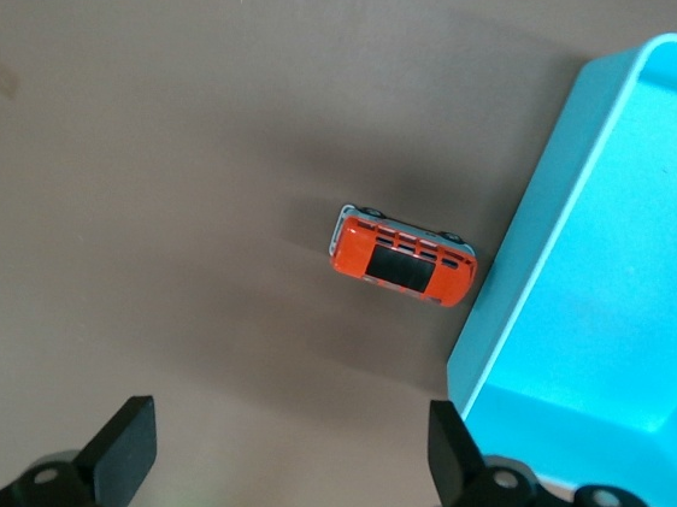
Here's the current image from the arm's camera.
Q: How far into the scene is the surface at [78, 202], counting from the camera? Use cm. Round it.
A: 42 cm
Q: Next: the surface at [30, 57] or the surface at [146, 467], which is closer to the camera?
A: The surface at [146, 467]
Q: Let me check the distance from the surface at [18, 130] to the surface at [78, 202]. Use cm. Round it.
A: 8 cm
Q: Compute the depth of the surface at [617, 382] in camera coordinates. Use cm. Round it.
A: 45 cm
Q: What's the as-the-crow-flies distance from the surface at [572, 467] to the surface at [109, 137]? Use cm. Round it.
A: 48 cm
